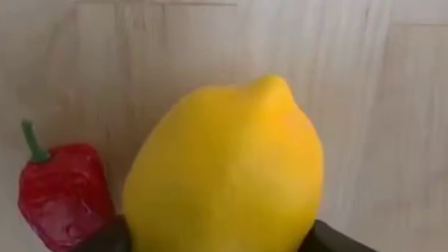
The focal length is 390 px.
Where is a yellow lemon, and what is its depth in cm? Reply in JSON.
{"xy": [224, 185], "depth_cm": 8.6}
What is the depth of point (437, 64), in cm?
12.7
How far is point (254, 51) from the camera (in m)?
0.122
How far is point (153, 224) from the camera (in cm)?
9.4
